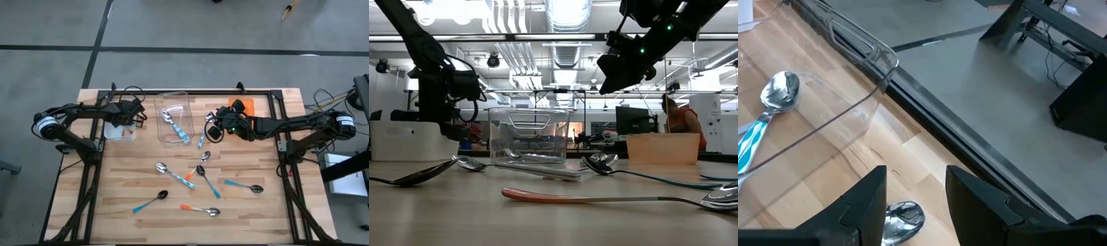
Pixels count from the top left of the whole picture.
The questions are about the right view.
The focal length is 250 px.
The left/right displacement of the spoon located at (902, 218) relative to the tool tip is 0.3 in left.
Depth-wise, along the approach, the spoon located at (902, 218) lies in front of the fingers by 4.5 in.
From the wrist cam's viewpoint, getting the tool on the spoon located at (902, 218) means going down.
